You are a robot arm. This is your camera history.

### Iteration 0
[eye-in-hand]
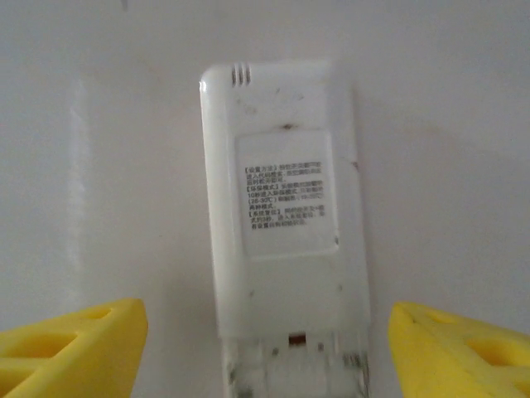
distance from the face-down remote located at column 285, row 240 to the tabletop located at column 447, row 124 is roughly 8 centimeters
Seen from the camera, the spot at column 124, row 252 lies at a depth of 12 centimeters.
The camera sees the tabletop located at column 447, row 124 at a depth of 13 centimeters.
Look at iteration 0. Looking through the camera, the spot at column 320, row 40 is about 13 centimeters away.
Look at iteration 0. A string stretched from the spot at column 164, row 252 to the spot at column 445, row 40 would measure 14 centimeters.

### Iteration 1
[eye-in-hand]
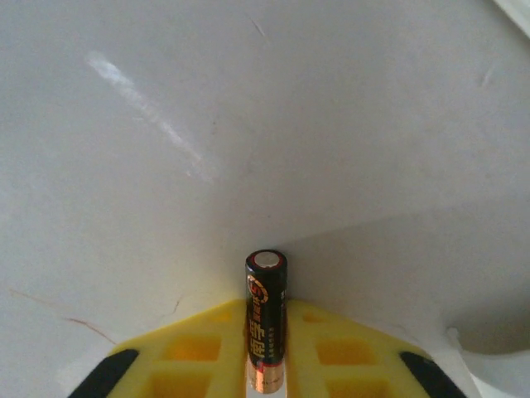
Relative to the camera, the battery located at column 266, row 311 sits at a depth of 8 centimeters.
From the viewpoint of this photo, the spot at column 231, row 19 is 6 centimeters away.
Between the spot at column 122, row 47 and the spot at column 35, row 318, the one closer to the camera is the spot at column 122, row 47.
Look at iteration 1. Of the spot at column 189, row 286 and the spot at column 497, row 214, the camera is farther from the spot at column 189, row 286.
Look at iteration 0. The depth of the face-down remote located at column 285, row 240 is 11 centimeters.
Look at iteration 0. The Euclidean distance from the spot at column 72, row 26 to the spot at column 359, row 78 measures 11 centimeters.
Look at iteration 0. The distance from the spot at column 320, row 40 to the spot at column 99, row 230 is 11 centimeters.
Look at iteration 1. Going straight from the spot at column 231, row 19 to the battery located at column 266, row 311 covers 7 centimeters.
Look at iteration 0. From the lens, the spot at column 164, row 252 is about 13 centimeters away.
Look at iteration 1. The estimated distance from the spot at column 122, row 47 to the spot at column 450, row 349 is 11 centimeters.
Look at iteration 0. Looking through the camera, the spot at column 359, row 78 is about 13 centimeters away.
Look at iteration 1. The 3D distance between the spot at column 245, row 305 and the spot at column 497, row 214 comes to 6 centimeters.
